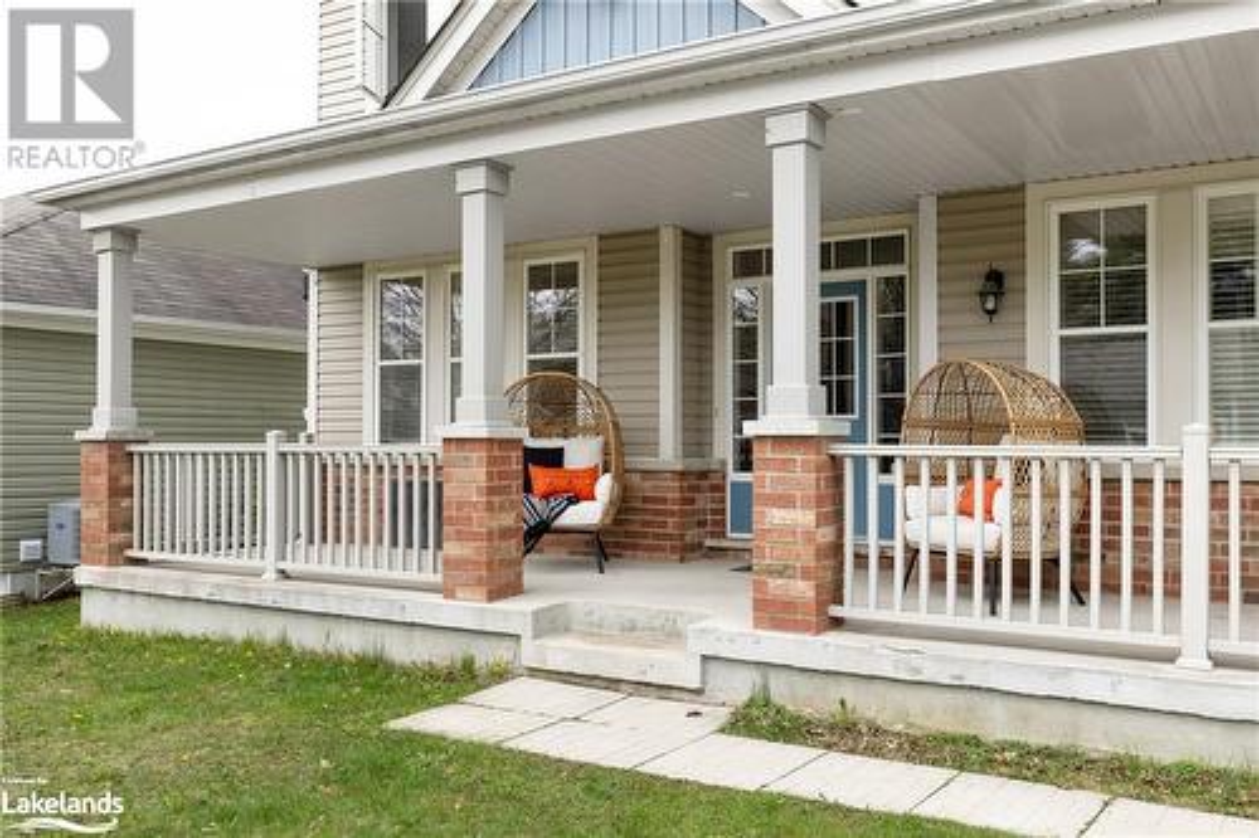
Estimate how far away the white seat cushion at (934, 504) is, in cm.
603.1
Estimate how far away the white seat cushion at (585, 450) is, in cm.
769.1
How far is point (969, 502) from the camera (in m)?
5.773
